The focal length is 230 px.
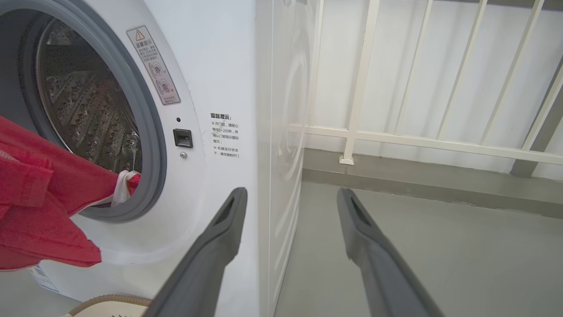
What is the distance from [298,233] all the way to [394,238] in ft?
1.14

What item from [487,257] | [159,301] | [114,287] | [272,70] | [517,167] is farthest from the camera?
[517,167]

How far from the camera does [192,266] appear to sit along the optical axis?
0.06 m

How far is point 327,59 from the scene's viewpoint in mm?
1140

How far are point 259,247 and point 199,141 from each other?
161mm

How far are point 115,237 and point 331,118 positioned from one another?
3.480 feet

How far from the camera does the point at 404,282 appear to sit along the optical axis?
5.9cm

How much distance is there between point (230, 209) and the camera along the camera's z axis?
0.298 feet

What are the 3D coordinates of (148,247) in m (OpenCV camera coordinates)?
(-0.225, 0.150, 0.373)

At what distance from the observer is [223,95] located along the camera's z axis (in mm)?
225

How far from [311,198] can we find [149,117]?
0.83 m

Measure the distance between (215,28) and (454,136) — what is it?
4.224ft

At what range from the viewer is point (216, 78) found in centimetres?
22.0

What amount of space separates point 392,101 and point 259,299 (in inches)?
43.88

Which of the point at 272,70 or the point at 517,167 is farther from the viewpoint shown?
the point at 517,167

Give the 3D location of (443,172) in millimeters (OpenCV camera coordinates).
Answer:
(840, 72, 1141)

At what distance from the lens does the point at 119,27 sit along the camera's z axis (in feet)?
0.80

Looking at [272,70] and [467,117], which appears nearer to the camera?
[272,70]

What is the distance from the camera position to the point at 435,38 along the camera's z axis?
3.320ft

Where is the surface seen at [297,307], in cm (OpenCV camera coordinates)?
(3.9, 38.0, 54.5)

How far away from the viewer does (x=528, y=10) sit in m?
0.88

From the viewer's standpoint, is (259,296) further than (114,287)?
No

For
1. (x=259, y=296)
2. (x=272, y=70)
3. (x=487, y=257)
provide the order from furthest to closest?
(x=487, y=257) > (x=259, y=296) > (x=272, y=70)
